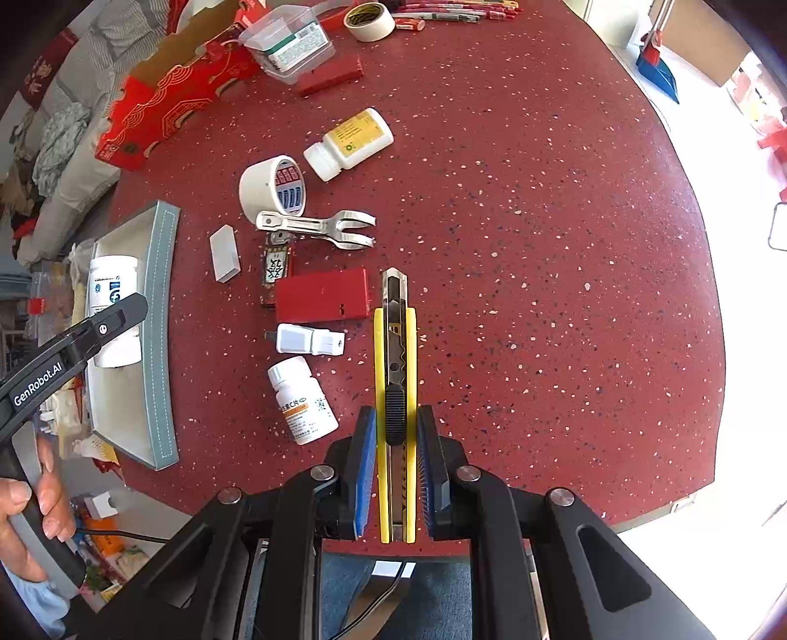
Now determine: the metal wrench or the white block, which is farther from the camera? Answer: the white block
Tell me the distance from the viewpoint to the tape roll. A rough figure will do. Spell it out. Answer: seven inches
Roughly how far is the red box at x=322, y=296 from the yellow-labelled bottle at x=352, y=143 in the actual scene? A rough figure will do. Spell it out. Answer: four inches
